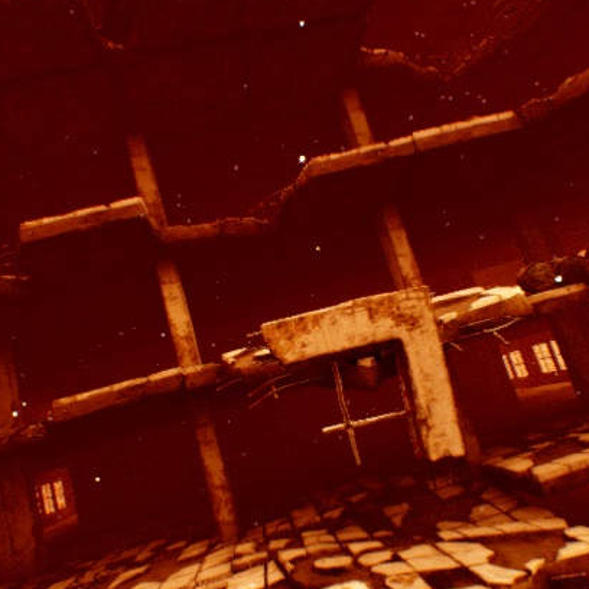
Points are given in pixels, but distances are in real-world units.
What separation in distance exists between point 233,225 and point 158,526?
330 inches

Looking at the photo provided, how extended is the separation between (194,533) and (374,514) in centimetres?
444

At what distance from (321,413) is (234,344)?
161 inches

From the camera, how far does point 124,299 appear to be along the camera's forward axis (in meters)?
11.4

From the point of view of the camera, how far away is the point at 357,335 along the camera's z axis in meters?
4.51

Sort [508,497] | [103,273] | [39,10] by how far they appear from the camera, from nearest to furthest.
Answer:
[39,10], [508,497], [103,273]

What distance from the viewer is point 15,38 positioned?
758cm

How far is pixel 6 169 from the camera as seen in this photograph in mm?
10390

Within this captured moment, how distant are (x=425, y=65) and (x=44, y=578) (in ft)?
59.6

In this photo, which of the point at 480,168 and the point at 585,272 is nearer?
the point at 585,272

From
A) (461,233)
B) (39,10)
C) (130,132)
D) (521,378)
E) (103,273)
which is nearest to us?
(39,10)

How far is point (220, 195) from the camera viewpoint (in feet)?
46.1

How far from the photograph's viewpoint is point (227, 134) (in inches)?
453

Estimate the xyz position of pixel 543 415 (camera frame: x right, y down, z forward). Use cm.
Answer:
(688, 337, 1268)

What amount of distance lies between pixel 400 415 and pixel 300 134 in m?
9.43

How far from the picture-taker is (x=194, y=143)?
11.4 meters

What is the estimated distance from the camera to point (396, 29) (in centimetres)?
1416

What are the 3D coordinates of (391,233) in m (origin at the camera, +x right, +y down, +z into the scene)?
(2.13, -1.30, 10.29)

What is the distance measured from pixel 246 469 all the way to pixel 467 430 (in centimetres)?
915

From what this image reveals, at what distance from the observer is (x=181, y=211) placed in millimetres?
14267

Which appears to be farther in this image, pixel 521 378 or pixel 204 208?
pixel 521 378

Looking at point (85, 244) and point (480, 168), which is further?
point (480, 168)

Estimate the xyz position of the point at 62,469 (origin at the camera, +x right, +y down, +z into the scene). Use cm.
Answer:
(-1243, 945, 2388)
